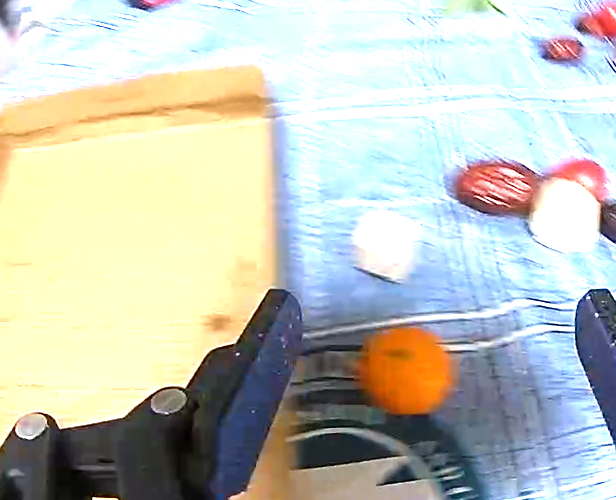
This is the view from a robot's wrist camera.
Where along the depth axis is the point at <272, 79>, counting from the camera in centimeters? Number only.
32.5
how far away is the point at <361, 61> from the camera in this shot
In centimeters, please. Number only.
32.8
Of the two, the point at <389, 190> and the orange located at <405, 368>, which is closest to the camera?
orange located at <405, 368>
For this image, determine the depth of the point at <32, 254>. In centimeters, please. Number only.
26.5
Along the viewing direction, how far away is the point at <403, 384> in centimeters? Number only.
18.2
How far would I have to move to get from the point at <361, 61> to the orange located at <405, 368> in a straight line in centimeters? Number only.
22.5
